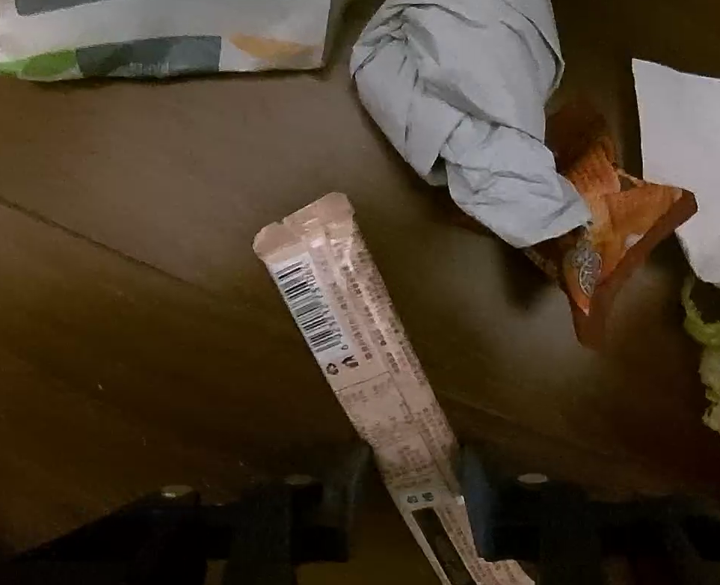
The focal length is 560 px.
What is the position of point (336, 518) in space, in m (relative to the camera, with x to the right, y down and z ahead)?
(-0.005, 0.040, 0.095)

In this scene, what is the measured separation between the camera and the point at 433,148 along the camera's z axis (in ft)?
0.415

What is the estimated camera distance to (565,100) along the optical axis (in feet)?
0.490

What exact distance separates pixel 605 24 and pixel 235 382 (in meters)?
0.156

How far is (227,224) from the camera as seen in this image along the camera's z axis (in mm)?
155

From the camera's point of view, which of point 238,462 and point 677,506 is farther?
point 238,462

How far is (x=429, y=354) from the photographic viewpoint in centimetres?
16.0

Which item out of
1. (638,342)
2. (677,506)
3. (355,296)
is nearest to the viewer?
(677,506)

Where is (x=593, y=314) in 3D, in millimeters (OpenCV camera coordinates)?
(54, 5, 123)

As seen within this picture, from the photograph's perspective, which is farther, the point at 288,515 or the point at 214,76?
the point at 214,76

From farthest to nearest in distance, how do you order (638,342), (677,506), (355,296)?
1. (638,342)
2. (355,296)
3. (677,506)

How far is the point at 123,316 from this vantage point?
0.160 meters

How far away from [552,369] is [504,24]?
0.100 meters

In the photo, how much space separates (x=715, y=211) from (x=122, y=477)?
210 millimetres

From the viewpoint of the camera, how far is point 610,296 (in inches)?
4.98

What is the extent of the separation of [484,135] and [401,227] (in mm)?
42

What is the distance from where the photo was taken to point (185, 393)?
0.163 metres

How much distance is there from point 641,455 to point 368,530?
95mm

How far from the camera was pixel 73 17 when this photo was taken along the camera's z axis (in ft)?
0.436

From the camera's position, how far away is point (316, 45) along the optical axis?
5.54 inches

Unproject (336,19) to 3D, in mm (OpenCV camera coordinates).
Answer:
(-8, -74, 141)

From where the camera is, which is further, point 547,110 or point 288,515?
point 547,110

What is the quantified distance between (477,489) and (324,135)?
100mm
